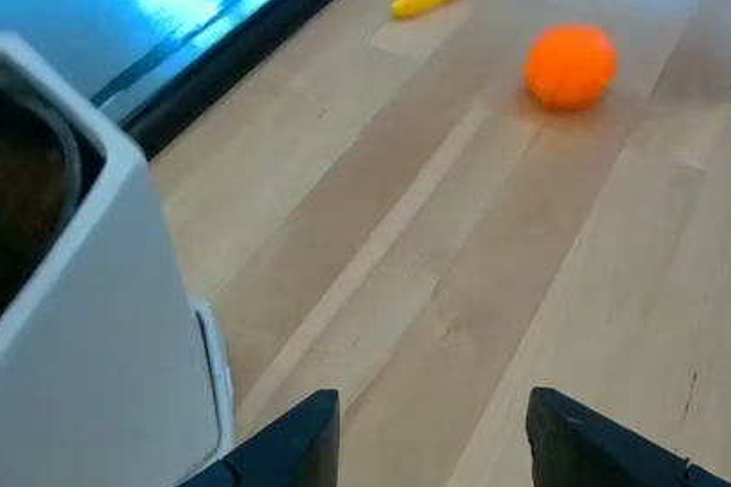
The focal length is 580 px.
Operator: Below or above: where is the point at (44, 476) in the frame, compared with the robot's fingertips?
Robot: In the frame, the point at (44, 476) is below the robot's fingertips.
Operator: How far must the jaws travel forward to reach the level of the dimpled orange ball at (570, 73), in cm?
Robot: It's 26.8 cm.
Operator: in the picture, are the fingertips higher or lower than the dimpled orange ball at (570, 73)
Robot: In the picture, the fingertips appear lower than the dimpled orange ball at (570, 73).
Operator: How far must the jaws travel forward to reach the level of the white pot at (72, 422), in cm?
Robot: It's 2.5 cm.
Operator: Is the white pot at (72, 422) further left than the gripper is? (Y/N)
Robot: Y
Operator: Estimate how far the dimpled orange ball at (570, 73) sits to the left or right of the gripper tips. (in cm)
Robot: 10.1 cm to the right to line up with the dimpled orange ball at (570, 73).
